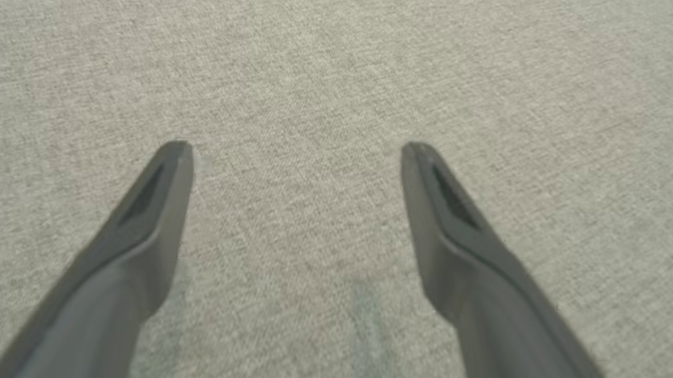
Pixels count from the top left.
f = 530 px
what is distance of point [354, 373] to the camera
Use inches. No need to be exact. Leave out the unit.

5

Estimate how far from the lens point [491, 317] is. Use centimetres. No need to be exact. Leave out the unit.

7

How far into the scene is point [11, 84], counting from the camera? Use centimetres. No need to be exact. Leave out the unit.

15

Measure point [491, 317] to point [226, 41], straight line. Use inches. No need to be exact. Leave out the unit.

6

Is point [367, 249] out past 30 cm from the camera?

No

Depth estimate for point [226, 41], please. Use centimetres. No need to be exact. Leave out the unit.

19

